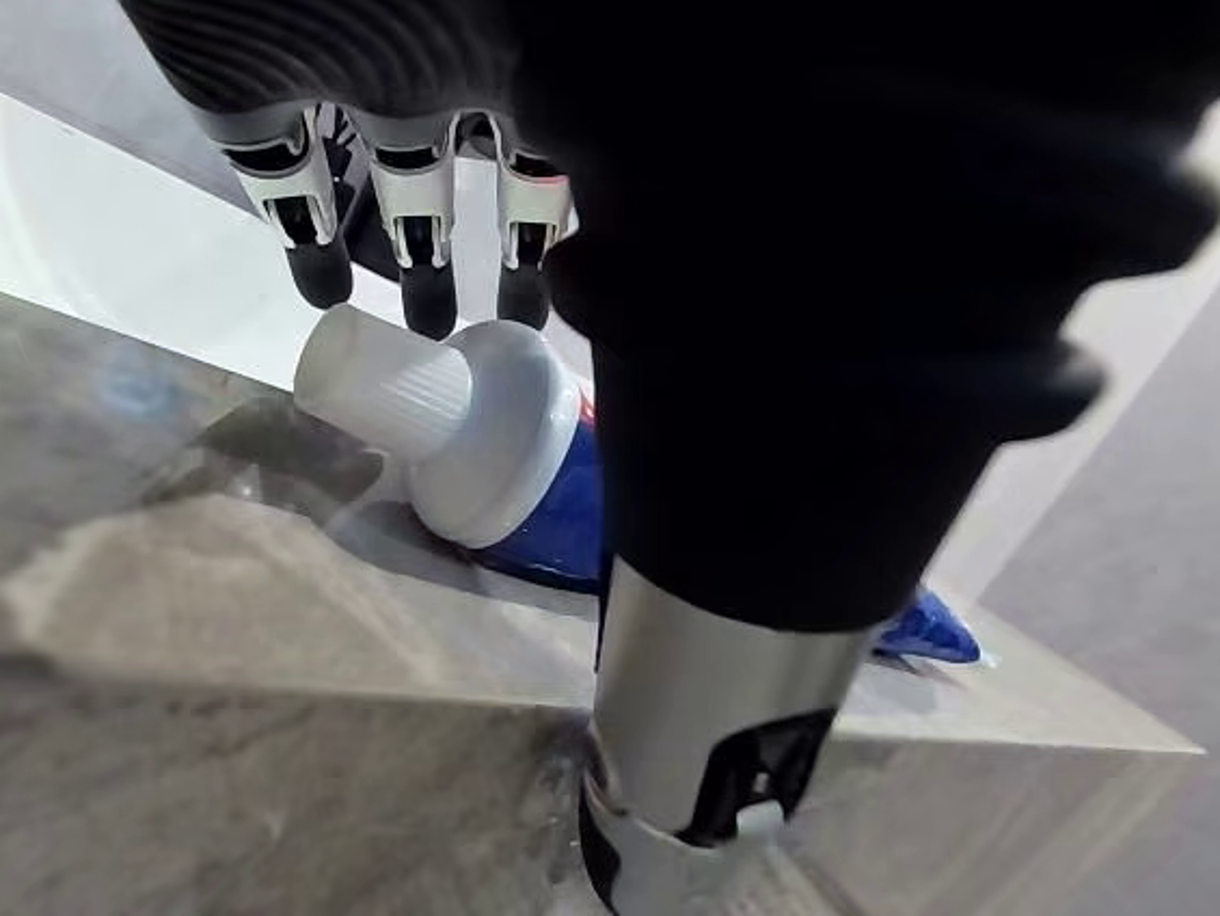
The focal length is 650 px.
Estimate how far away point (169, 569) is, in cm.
8.3
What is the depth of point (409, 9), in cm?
6.3
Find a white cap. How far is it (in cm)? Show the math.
Pixel: (394, 387)
Opposite edges: (306, 344), (461, 421)
Apparent span = √((461 - 306)² + (421 - 344)²) = 173 px
Real span ≈ 3.0 cm
Depth = focal length · real span / apparent span = 650 · 3.0 / 173 = 11.3 cm
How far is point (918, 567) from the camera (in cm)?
6.3
